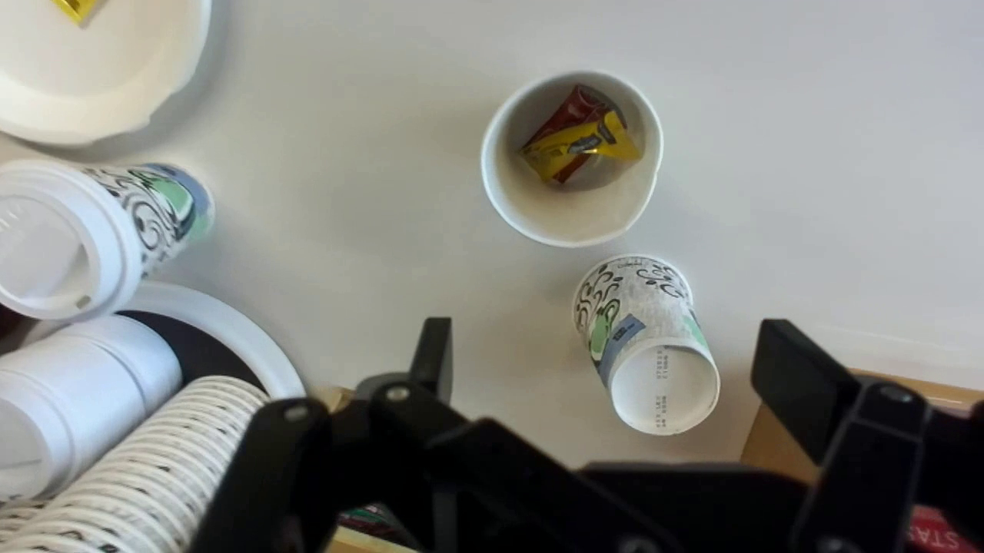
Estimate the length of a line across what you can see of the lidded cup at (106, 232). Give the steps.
Physical size: about 8.5 cm
Opposite edges: (106, 167), (106, 312)
Apparent size = 312 - 167 = 145 px
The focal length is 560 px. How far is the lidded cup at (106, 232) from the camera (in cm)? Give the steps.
Distance from the camera = focal length * physical size / apparent size = 560 * 8.5 / 145 = 32.8 cm
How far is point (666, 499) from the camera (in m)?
0.088
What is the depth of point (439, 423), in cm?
10.4
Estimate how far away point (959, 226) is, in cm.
38.3
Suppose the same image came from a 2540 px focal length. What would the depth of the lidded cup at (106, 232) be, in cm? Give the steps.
Distance from the camera = focal length * physical size / apparent size = 2540 * 8.5 / 145 = 148.9 cm
